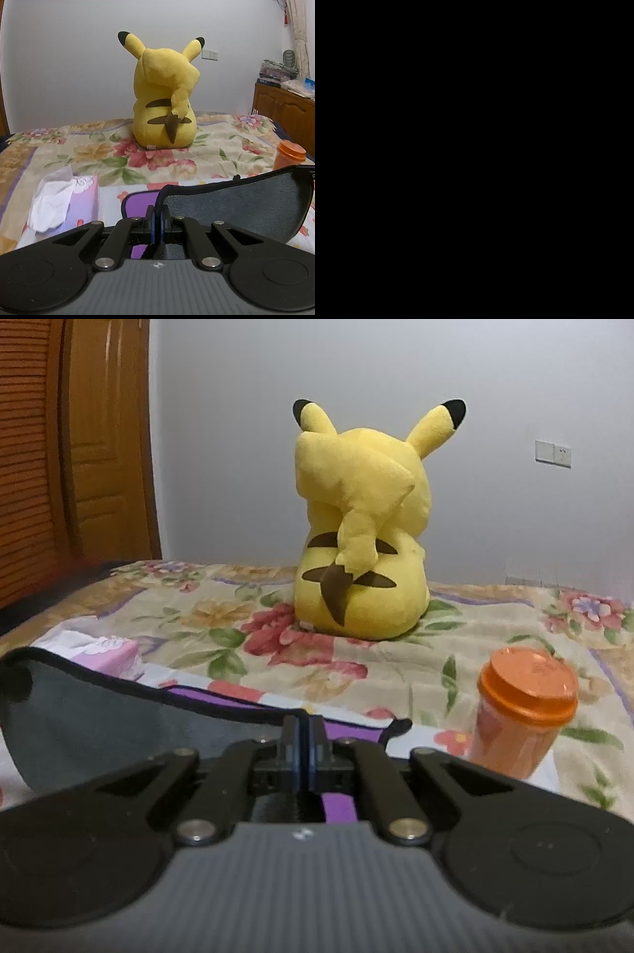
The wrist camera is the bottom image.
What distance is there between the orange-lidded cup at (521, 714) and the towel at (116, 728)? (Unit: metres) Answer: Looks like 0.255 m.
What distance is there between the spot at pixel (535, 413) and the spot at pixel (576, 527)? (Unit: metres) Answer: Looks like 0.524 m.
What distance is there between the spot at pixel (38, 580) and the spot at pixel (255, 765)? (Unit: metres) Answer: Looks like 1.000 m.
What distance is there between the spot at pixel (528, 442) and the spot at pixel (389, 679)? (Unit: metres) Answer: Looks like 1.342 m.
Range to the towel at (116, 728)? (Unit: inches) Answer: About 7.2 in.
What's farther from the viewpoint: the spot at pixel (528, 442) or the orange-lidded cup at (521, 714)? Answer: I'd go with the spot at pixel (528, 442).
